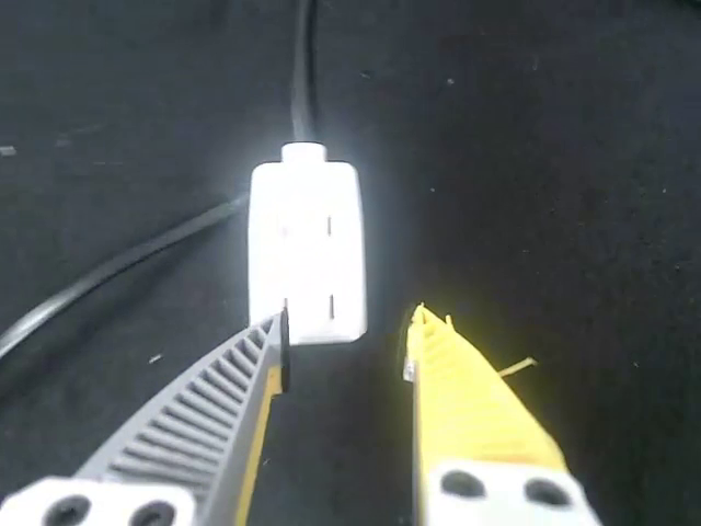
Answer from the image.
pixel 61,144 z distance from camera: 15.4 cm
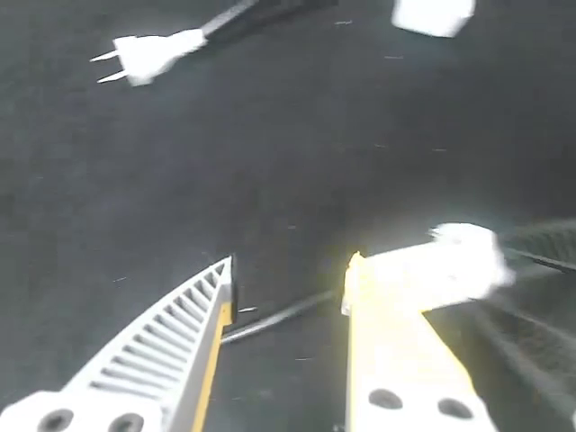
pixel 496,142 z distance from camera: 23.7 cm
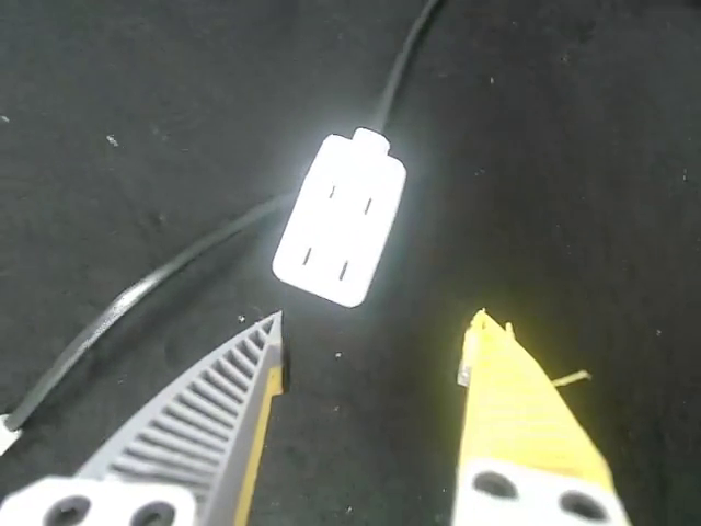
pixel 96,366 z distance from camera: 17.4 cm
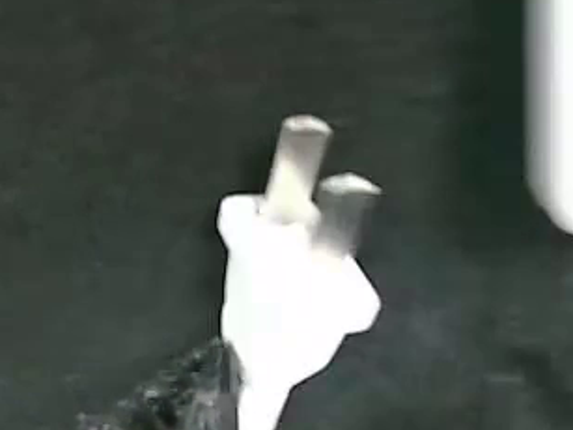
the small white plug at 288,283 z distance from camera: 10.8 cm
